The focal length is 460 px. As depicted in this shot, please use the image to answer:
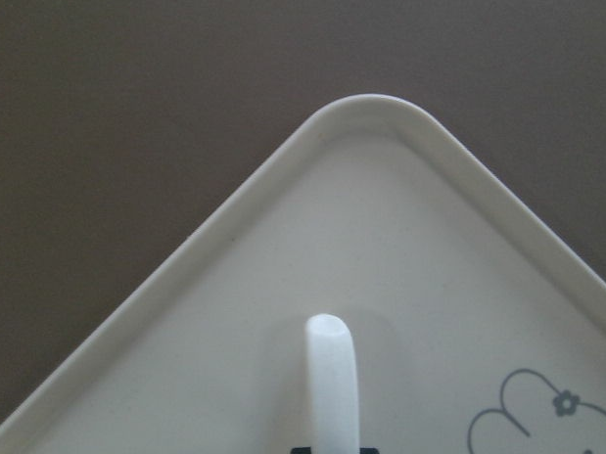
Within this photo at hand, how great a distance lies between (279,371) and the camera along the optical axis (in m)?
0.166

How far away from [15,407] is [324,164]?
141mm

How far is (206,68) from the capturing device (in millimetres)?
178

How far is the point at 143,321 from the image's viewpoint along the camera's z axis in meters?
0.161

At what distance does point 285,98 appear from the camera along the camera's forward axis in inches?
7.05

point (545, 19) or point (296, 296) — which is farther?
point (545, 19)

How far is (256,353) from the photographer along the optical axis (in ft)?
0.543

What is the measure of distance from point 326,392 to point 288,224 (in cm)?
6.1

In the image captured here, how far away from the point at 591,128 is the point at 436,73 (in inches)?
2.70

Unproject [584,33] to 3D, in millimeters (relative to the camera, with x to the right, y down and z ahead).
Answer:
(119, -82, 192)

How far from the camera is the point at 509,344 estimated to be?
17.3 centimetres

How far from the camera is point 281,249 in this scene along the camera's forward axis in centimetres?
17.0

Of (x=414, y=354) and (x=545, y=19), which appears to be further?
(x=545, y=19)

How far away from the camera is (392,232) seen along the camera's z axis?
174 mm

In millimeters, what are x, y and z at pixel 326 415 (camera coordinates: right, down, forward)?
(8, 62, 150)

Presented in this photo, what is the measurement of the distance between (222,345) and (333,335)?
0.133 feet

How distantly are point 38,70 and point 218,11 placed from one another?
0.238 ft

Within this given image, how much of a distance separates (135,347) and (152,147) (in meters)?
0.074

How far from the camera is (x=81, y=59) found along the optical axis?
175mm

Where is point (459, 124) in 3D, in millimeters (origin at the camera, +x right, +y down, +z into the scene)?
(63, -41, 183)
